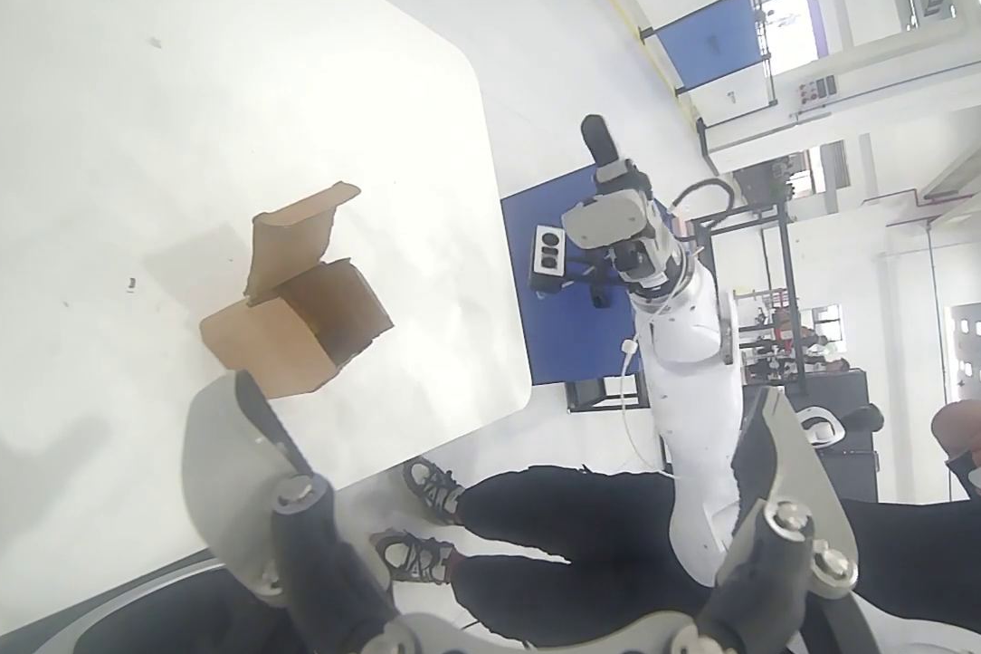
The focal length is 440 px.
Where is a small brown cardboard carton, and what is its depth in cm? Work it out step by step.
Location: (287, 303)
Endpoints: (211, 315), (364, 277)
Span in pixels = √((364 - 211)² + (315 - 277)²) = 158 px
Real span ≈ 12.0 cm
Depth = focal length × real span / span in pixels = 440 × 12.0 / 158 = 33.4 cm
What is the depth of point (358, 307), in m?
0.354
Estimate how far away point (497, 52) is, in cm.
210.8
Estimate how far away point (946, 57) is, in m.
4.226
